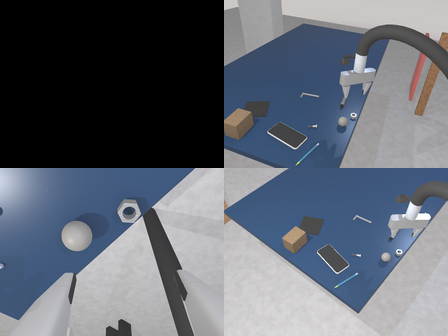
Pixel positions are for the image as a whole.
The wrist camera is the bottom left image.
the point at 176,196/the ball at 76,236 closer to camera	ball at 76,236
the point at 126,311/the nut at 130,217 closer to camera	nut at 130,217
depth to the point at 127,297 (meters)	1.697
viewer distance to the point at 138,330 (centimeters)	202.4
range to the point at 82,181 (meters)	0.215
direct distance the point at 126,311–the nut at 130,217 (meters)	1.722
